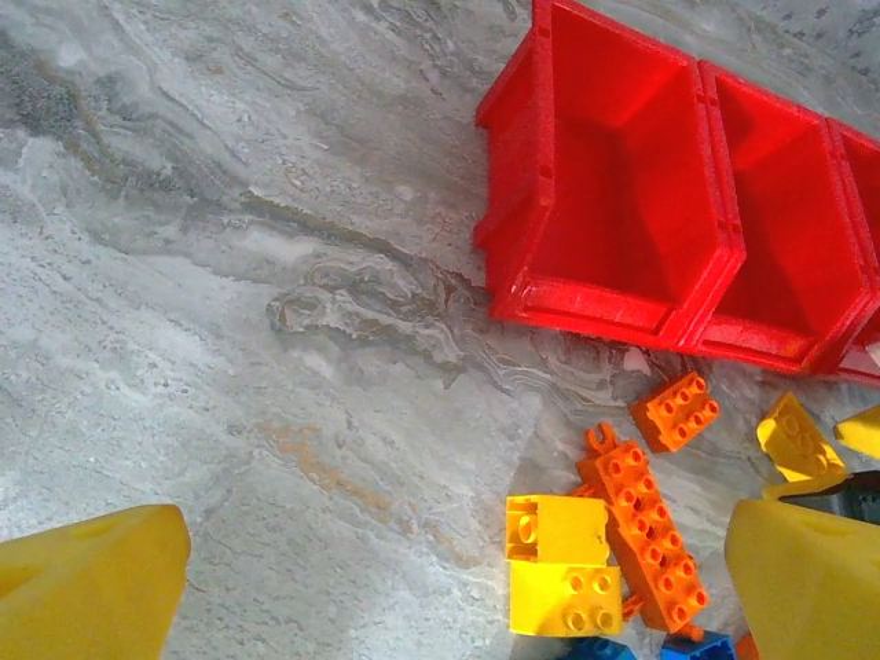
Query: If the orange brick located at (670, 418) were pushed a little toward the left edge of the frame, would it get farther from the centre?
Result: no
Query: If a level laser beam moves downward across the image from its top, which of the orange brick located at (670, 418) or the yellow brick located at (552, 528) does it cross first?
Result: the orange brick
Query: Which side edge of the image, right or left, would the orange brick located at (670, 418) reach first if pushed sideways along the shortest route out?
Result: right
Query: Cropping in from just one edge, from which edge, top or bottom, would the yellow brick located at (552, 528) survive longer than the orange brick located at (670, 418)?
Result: top
